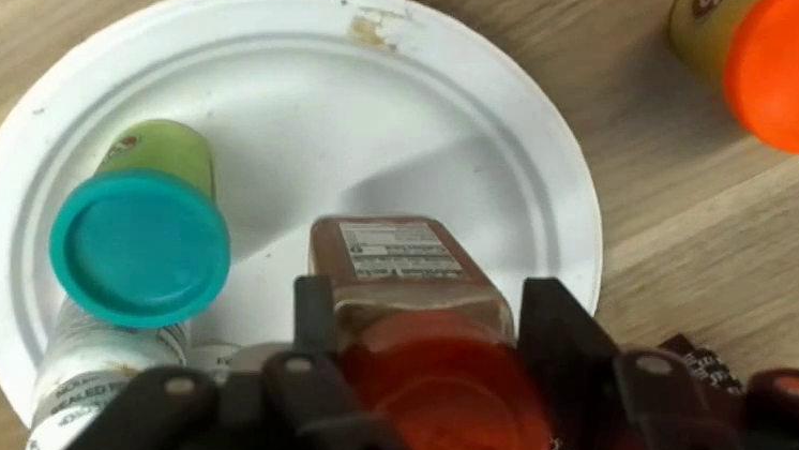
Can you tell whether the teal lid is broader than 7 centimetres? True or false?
false

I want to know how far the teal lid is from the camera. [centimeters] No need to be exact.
It's 22 centimetres away.

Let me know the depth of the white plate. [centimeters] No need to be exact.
That's 26 centimetres.

